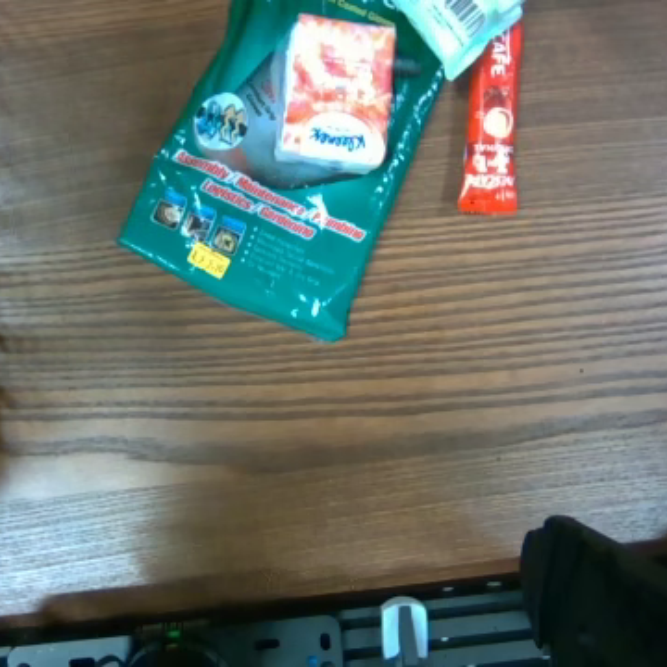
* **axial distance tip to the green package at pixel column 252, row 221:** 0.26 metres
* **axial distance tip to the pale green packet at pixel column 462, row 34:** 0.28 metres
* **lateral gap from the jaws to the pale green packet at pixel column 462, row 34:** right: 0.11 metres
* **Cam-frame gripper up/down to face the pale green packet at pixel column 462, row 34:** up
